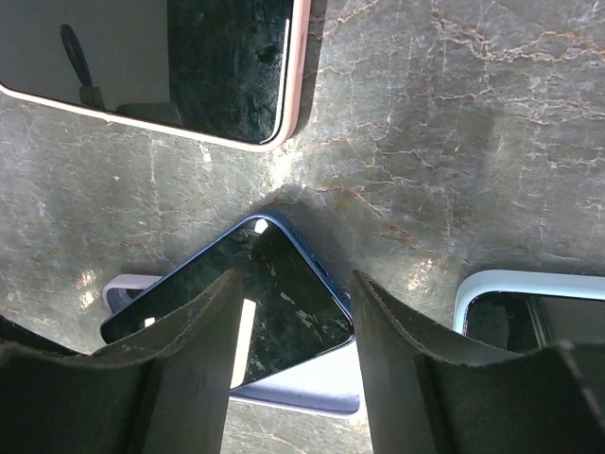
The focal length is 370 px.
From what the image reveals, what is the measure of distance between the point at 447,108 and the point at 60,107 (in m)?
0.164

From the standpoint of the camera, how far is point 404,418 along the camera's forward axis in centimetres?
7.3

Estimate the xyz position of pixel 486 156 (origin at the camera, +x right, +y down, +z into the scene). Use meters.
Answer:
(0.065, -0.025, 0.128)

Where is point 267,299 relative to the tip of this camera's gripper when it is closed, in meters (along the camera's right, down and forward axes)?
(-0.013, 0.011, 0.016)

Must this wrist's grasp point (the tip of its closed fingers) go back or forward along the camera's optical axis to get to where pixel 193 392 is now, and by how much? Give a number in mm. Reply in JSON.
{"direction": "back", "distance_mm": 69}

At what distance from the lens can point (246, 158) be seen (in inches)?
6.26

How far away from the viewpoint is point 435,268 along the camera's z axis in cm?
15.3

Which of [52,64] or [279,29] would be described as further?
[52,64]

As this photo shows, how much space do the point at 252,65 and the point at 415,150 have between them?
0.216 ft

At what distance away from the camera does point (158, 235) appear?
0.641ft

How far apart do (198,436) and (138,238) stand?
14.1 centimetres

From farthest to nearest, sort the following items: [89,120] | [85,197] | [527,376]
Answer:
[85,197] → [89,120] → [527,376]

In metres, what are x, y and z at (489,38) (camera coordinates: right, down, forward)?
(0.059, -0.059, 0.114)

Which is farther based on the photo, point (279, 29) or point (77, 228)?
point (77, 228)

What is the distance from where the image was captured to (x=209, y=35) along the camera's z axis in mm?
131

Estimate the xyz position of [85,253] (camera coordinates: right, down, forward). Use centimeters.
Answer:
(-13.0, 1.5, 22.1)

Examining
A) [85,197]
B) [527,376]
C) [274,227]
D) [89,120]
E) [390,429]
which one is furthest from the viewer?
[85,197]

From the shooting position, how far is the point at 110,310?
219 mm

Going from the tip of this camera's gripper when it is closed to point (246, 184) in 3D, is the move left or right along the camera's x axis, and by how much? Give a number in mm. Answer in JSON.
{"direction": "left", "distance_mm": 22}

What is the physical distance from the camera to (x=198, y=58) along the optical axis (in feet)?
0.445

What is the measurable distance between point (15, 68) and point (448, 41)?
0.596 ft

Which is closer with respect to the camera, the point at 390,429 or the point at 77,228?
the point at 390,429

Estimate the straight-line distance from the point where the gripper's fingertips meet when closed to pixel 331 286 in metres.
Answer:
0.016

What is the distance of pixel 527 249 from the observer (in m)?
0.137

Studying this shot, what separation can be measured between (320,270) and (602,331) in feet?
0.341

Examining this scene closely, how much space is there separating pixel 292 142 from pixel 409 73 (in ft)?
0.166

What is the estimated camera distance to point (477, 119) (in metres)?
0.124
